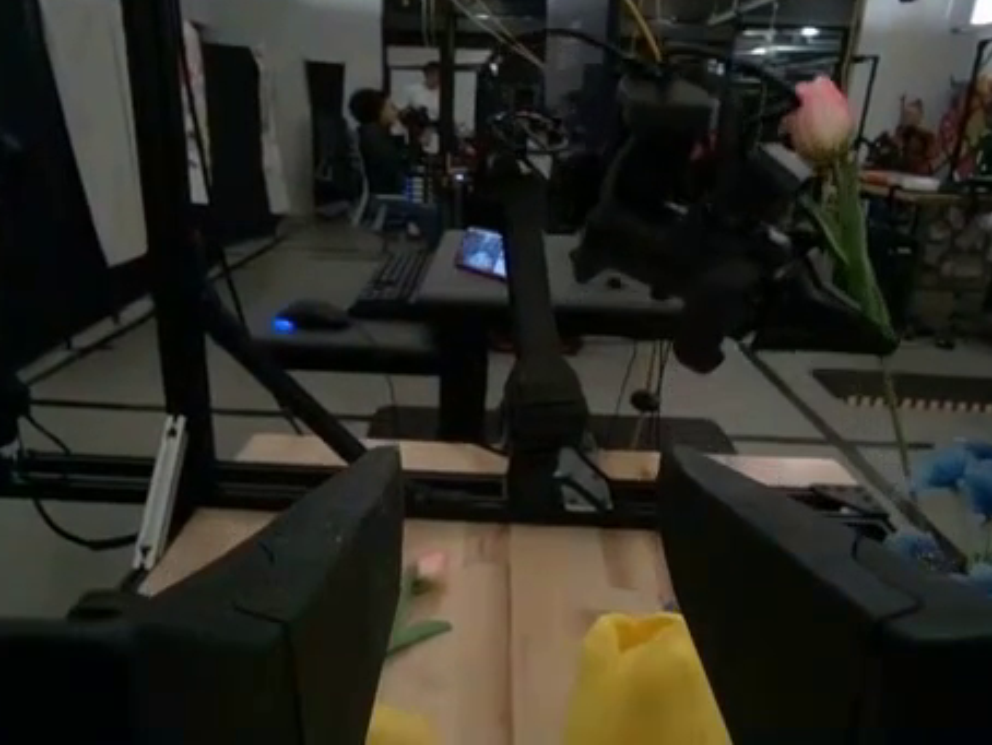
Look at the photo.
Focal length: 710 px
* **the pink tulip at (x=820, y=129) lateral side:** right
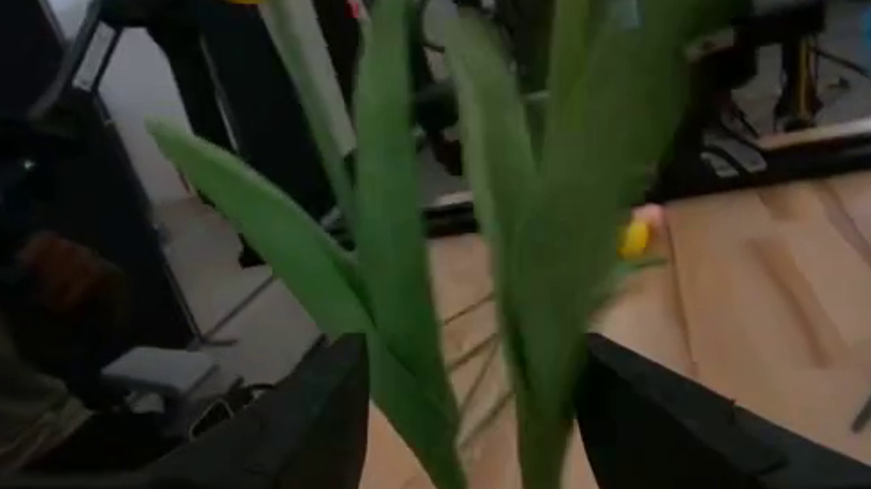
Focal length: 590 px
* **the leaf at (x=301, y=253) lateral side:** left
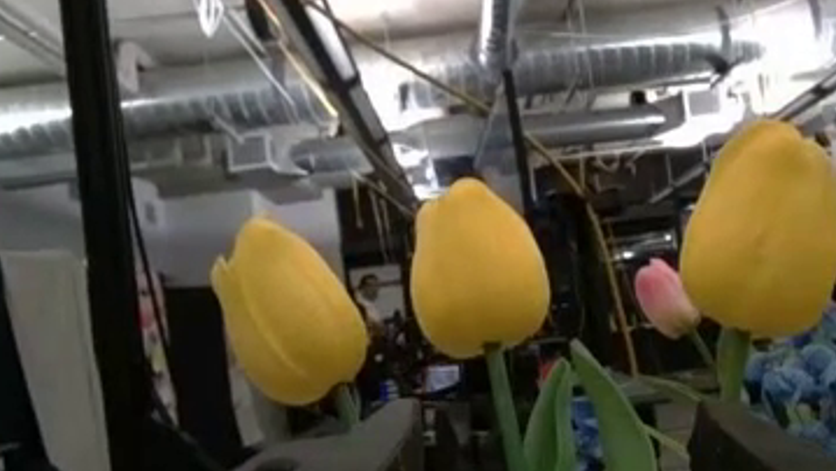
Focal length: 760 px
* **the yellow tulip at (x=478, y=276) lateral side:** left
